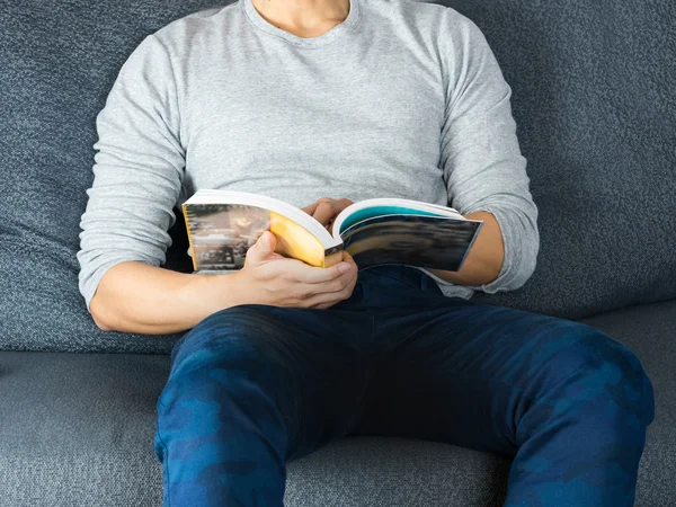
1. what depth is the open book at
In feet, please. Digits only.
4.5
